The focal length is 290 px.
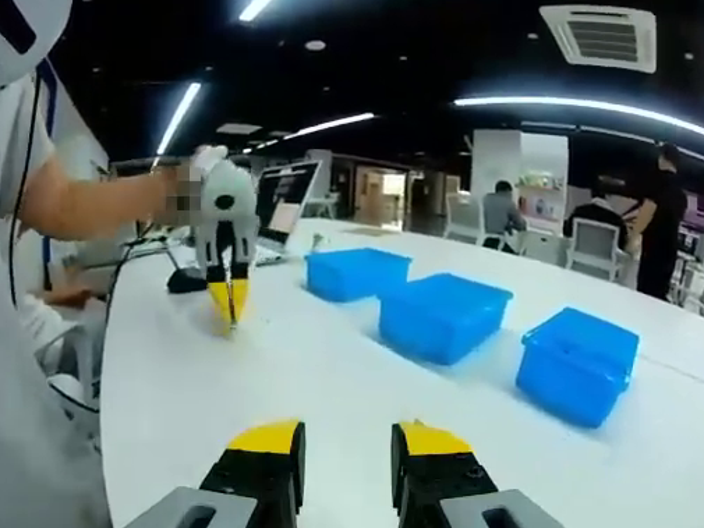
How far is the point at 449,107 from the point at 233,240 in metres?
4.669

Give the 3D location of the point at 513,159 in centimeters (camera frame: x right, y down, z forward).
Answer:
(262.0, -174.3, 406.7)

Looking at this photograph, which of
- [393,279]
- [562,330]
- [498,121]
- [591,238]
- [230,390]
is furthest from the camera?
[498,121]

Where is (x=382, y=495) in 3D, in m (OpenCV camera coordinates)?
(0.020, 0.140, 0.138)

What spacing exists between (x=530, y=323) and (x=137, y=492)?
1.687ft

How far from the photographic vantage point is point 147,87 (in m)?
2.837

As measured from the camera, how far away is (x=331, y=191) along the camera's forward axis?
4682 mm

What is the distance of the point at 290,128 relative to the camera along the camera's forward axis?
15.008 feet

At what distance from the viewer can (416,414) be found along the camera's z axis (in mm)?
216

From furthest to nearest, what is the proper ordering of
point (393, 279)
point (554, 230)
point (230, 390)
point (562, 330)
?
point (554, 230) → point (393, 279) → point (562, 330) → point (230, 390)

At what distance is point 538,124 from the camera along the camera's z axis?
148.90 inches

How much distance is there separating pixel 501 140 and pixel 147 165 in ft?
20.952

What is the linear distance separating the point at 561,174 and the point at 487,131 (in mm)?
1807

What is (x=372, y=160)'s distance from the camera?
14.992 feet

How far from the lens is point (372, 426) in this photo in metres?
0.201

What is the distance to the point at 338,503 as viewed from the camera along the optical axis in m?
0.131

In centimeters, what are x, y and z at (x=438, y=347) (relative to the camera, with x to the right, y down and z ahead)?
(9.1, 8.7, 29.0)

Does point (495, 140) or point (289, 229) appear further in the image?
point (495, 140)

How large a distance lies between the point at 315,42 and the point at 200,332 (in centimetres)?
334.0

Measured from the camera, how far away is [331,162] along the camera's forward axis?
181.67 inches

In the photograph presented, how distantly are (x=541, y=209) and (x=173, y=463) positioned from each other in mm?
4128

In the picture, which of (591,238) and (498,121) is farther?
(498,121)

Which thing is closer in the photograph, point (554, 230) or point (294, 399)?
point (294, 399)
